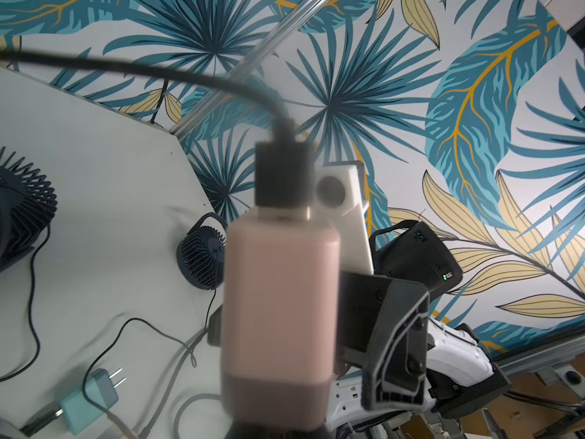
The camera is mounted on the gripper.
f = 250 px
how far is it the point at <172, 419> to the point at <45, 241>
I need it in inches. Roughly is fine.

12 inches

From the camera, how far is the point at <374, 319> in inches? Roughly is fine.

7 inches

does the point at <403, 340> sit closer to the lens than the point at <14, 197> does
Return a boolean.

true

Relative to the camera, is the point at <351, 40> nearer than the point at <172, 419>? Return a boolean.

false

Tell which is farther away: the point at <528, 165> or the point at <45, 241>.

the point at <528, 165>

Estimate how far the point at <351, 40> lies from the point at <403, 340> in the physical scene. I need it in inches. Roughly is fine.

30 inches

